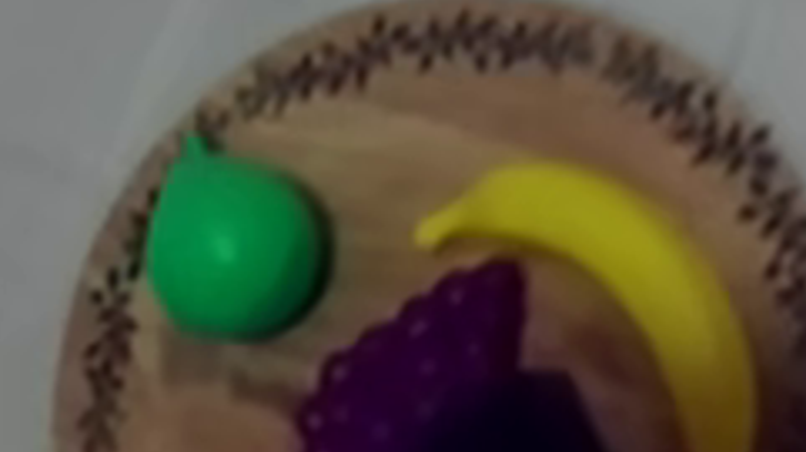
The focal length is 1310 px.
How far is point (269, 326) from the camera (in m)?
0.457
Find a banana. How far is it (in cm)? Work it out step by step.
Position in the image: (550, 205)
Edge pixels: (484, 179), (758, 410)
Apparent size = sqrt((758 - 484)**2 + (410 - 179)**2) = 358 px
Real size ~ 12.3 cm
Distance = focal length * real size / apparent size = 1310 * 12.3 / 358 = 45.0 cm
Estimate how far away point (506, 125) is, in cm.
48.0
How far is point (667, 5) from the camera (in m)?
0.487
